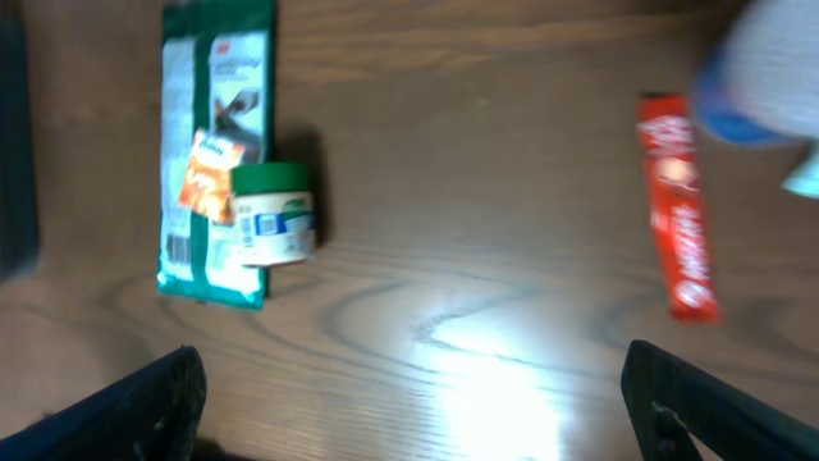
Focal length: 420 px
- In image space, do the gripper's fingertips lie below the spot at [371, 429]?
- No
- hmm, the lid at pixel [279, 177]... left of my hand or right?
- Left
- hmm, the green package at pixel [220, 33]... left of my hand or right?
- Left
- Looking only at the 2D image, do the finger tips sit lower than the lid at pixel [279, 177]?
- Yes
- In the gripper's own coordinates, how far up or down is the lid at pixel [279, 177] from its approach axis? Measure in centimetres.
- 3.0 cm down
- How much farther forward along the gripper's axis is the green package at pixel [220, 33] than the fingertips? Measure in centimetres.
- Approx. 36.0 cm
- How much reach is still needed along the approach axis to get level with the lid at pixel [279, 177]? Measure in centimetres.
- Approx. 25.0 cm
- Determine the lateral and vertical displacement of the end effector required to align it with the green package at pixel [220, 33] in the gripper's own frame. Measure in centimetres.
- 17.8 cm left and 7.7 cm up
